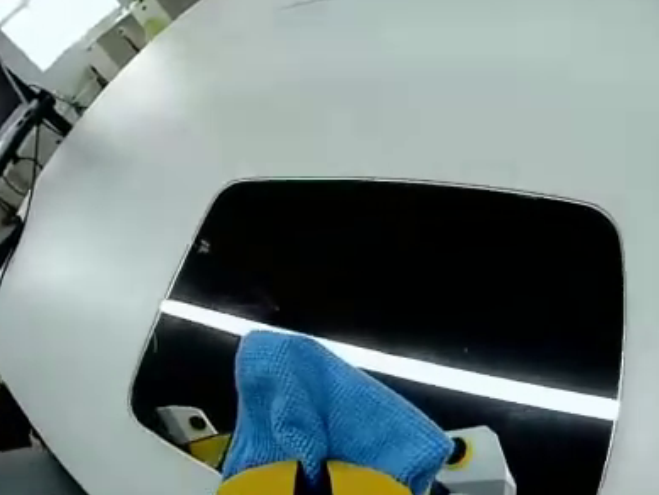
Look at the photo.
- Please determine how far apart the spot at (351, 117) and the blue cleaning cloth near (324, 409) are. Give it in centimeters. Roughly is fine. Tell me briefly.
- Around 19 cm.
- camera to the spot at (544, 385) distance pls
Give it in centimeters. Roughly is fine. Tell me briefly.
- 11 cm from the camera.
- What is the depth value of the spot at (48, 434)? Give it in centimeters. Roughly is fine. Tell me briefly.
- Depth: 18 cm.
- From the camera, how far is the blue cleaning cloth near (324, 409)? Give it in centimeters. Roughly is fine. Tell me briefly.
- I'd estimate 11 cm.
- How far are the spot at (309, 85) and the spot at (41, 289) from each other? Give it in centimeters. Roughly is fine. Tell me briefly.
- Approximately 34 cm.
